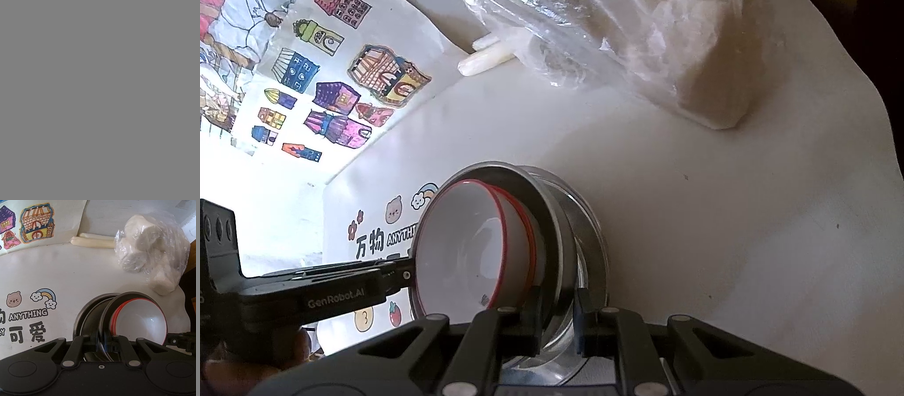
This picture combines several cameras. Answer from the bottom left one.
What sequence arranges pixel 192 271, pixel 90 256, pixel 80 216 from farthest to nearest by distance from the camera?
pixel 192 271, pixel 90 256, pixel 80 216

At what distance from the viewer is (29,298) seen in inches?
7.75

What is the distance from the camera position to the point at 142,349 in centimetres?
7.6

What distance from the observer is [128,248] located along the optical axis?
21.9cm

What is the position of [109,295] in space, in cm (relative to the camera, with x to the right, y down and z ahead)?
(2.2, -0.5, 21.0)

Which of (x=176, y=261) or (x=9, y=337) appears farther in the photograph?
(x=176, y=261)

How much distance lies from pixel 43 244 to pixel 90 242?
121mm

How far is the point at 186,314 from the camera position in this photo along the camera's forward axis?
299 mm

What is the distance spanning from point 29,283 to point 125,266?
0.725 ft

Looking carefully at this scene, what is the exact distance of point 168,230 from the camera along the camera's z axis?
0.540ft

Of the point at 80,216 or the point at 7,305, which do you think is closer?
the point at 7,305

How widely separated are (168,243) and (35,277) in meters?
0.29

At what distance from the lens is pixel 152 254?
0.22 m

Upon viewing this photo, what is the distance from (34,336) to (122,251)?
25.1 centimetres

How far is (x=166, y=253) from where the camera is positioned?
19.6cm

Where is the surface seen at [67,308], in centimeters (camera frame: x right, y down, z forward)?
(-5.9, 2.0, 21.4)

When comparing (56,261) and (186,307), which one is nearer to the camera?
(56,261)

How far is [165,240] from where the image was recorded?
174 mm

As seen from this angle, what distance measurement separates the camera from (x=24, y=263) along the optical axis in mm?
214

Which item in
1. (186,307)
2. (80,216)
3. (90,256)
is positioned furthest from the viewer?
(186,307)

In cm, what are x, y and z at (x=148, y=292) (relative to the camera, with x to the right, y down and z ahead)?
(13.3, -1.5, 27.9)

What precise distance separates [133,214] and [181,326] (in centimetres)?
35.5

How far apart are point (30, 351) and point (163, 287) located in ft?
0.92
